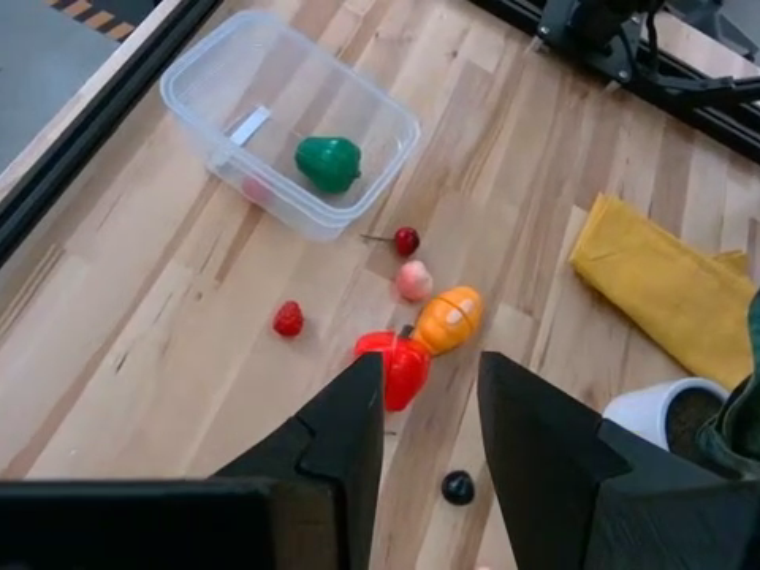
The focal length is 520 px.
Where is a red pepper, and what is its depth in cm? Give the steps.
Pixel: (406, 353)
Edges: (379, 332), (416, 395)
Apparent span = sqrt((416 - 379)^2 + (395 - 332)^2) = 73 px
Actual span: about 5.4 cm
Distance from the camera = focal length * actual span / apparent span = 520 * 5.4 / 73 = 38.5 cm
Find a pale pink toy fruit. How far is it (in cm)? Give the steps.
Pixel: (412, 276)
Edges: (414, 262), (414, 301)
Apparent span = 301 - 262 = 39 px
Actual span: about 3.3 cm
Distance from the camera = focal length * actual span / apparent span = 520 * 3.3 / 39 = 44.0 cm
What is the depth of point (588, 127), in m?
0.58
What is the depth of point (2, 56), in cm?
133.0
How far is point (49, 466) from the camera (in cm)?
32.7
